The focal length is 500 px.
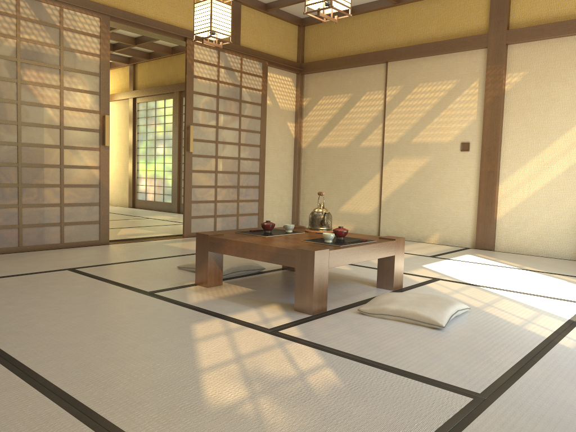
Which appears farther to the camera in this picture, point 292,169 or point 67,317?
point 292,169

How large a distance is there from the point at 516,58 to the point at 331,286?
11.7ft

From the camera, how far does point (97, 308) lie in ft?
8.80

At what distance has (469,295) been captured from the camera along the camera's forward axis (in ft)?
10.7

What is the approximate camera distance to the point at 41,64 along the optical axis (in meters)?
4.45

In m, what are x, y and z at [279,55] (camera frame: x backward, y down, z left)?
(-6.91, -2.22, 0.11)

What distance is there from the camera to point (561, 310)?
2.95 m

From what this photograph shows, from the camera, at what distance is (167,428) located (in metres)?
1.45

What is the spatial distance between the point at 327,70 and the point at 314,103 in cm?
50

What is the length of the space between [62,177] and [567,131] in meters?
4.95

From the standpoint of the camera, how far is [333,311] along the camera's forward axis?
2.78 meters

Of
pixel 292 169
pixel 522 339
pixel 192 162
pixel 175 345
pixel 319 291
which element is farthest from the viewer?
pixel 292 169

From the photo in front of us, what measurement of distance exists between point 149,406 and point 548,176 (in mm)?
4847

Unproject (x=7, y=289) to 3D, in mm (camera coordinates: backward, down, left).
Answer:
(-3028, 449, 1702)

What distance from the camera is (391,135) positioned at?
20.7ft

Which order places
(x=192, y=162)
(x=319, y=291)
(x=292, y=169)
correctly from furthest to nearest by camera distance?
1. (x=292, y=169)
2. (x=192, y=162)
3. (x=319, y=291)

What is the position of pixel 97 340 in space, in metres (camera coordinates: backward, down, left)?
(-2.18, 0.54, 0.83)

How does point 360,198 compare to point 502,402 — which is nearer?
point 502,402

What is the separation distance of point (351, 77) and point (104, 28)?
3.22 metres

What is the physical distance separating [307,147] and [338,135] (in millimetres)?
574

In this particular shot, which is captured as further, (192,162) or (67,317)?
(192,162)

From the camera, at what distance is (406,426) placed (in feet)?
4.94

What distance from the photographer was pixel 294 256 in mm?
2747
